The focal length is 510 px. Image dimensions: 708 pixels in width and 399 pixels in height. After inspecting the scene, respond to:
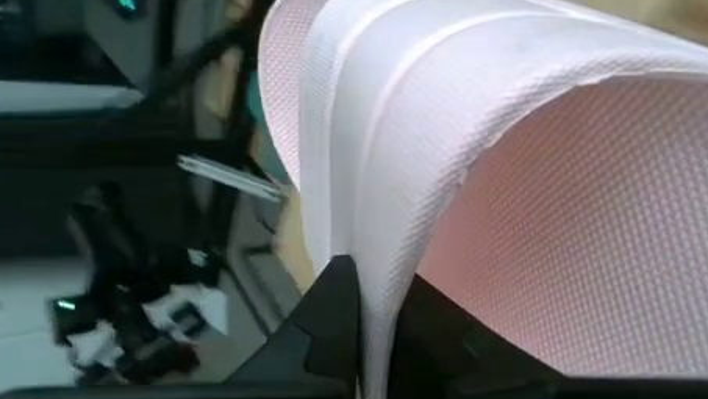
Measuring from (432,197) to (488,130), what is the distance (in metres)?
0.01

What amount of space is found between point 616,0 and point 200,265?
0.77m

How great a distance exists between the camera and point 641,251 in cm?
11.0

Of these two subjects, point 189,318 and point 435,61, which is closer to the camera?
point 435,61

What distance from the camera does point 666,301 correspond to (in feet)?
0.37

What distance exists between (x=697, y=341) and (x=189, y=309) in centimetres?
76.0

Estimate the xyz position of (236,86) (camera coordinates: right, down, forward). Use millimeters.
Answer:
(-190, -182, 802)

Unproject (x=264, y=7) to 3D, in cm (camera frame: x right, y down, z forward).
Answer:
(-12.8, -27.4, 70.7)

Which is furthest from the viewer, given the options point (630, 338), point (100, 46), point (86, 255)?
point (100, 46)

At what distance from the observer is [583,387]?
37 millimetres

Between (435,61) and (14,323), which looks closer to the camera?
(435,61)

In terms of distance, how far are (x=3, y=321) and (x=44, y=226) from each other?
0.60 metres

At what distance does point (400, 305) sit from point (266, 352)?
25 millimetres

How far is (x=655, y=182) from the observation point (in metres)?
0.10

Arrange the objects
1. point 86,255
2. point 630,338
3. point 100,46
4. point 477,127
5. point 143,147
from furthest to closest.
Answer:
point 100,46 > point 86,255 > point 143,147 > point 630,338 > point 477,127

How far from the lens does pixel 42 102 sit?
3398 millimetres

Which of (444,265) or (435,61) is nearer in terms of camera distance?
(435,61)

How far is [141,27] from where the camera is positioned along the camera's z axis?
1032 millimetres

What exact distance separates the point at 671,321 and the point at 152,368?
0.75 metres

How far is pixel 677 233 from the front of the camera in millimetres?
105

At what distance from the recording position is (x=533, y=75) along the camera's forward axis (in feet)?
0.22

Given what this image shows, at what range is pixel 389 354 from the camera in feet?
0.28

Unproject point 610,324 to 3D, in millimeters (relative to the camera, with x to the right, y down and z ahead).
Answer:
(59, 29, 121)
